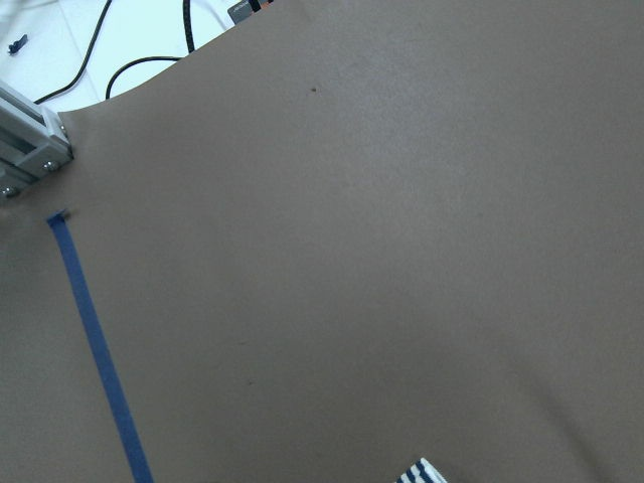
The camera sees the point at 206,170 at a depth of 293 mm.
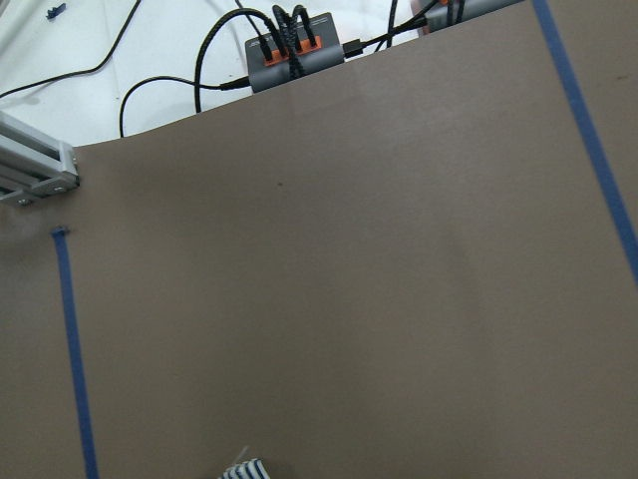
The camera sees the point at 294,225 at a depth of 340 mm.
